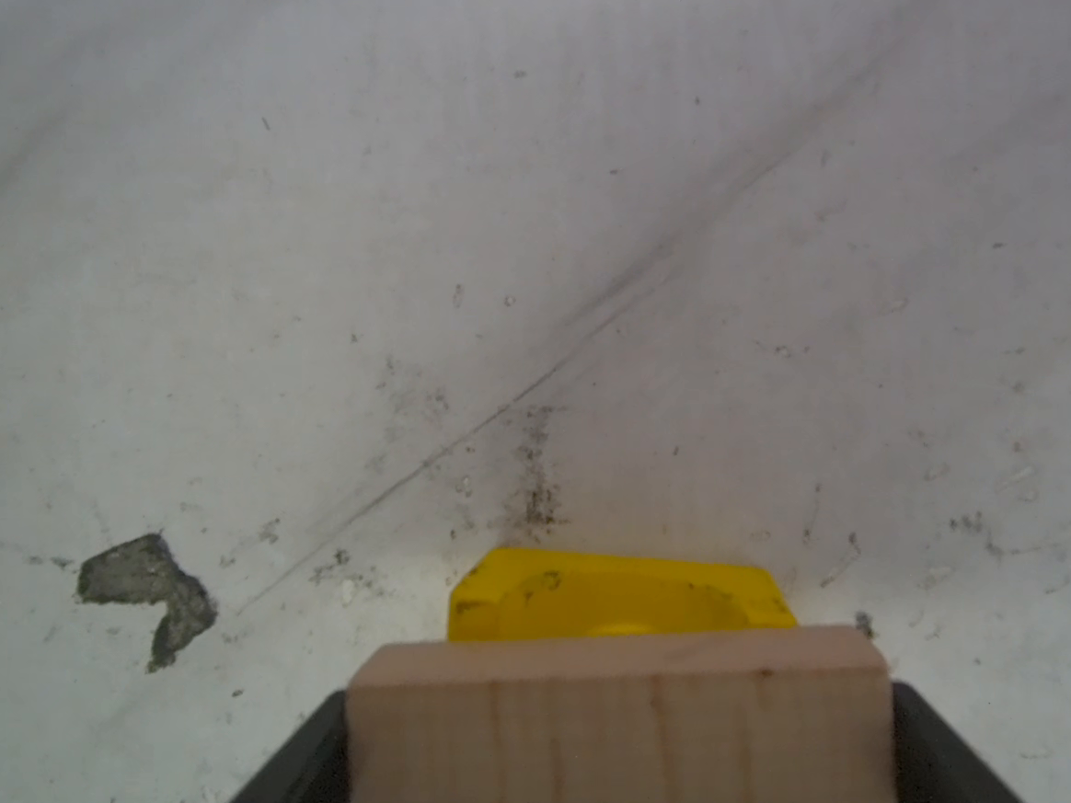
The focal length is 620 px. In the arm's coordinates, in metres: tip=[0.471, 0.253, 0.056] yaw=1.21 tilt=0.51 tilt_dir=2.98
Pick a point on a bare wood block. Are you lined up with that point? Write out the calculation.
Bare wood block: pixel (635, 747)
Spot straight below the gripper: (608, 718)
Error right in the image ≈ 0.005 m
Error up in the image ≈ 0.005 m (measured parallel to the ground, though from here the point appears below the landing spot)
Image right, in the arm's axes = (cos(yaw), sin(yaw)) = (cos(1.21), sin(1.21)) = (0.353, 0.936)
Image up, in the arm's axes = (-sin(yaw), cos(yaw)) = (-0.936, 0.353)
Move = error right × image right + error up × image up = 0.005 × (0.353, 0.936) + 0.005 × (-0.936, 0.353) = (-0.003, 0.006) m
New position = tip + move = (0.471, 0.253) + (-0.003, 0.006) = (0.468, 0.259) m
Length of the move = √((-0.003)² + 0.006²) = 0.007 m
Lined up (within 0.02 m)? 0.007 < 0.02, so yes
